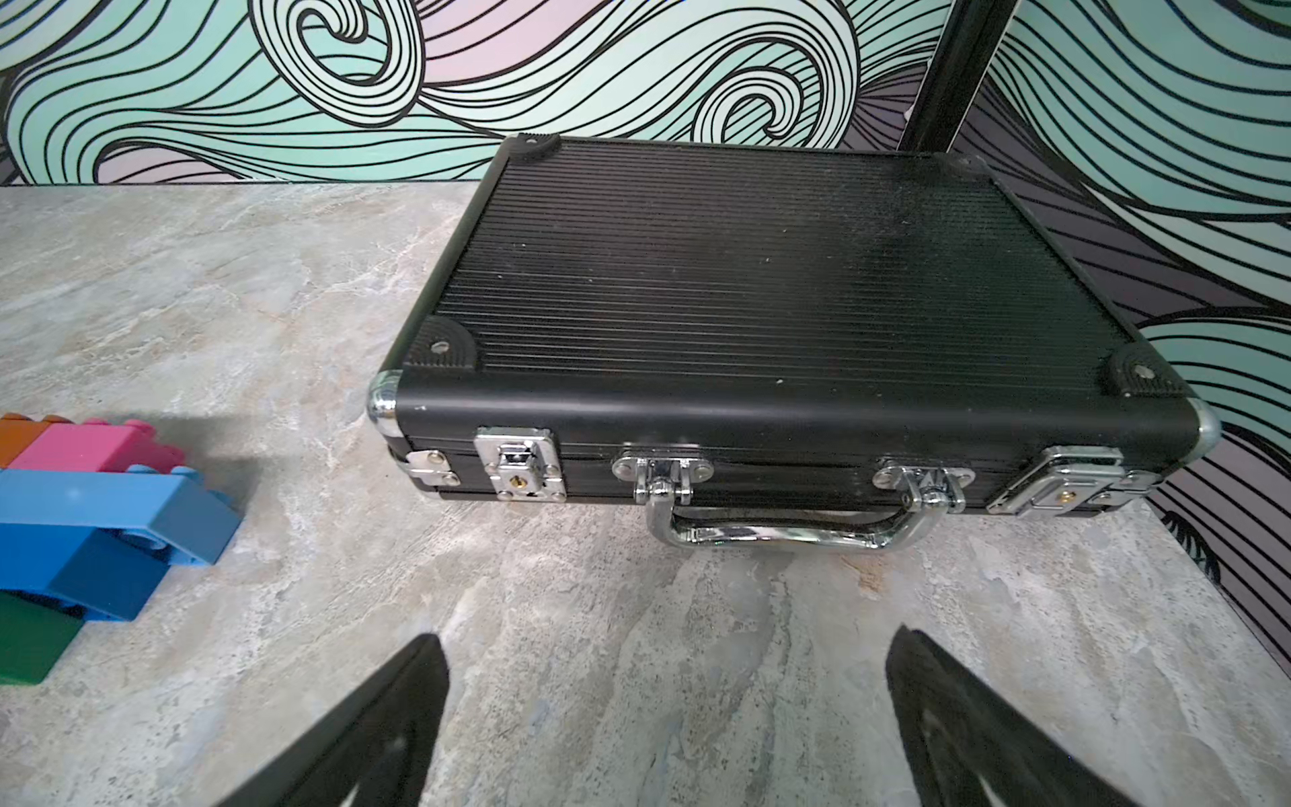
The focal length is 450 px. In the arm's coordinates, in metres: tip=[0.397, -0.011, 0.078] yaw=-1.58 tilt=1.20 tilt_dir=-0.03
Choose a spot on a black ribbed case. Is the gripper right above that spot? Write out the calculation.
Black ribbed case: at (768, 294)
Spot straight below the gripper: (641, 726)
Error right in the image: about 0.049 m
Error up in the image: about 0.137 m
Image right, in the arm's axes = (cos(yaw), sin(yaw)) = (cos(-1.58), sin(-1.58)) = (-0.009, -1.000)
Image up, in the arm's axes = (-sin(yaw), cos(yaw)) = (1.000, -0.009)
Move = error right * image right + error up * image up = 0.049 * (-0.009, -1.000) + 0.137 * (1.000, -0.009) = (0.137, -0.050) m
New position = tip + move = (0.397, -0.011) + (0.137, -0.050) = (0.534, -0.061) m
Distance to move = sqrt(0.137^2 + (-0.050)^2) = 0.146 m
Lined up (within 0.02 m)? 0.146 >= 0.02, so no
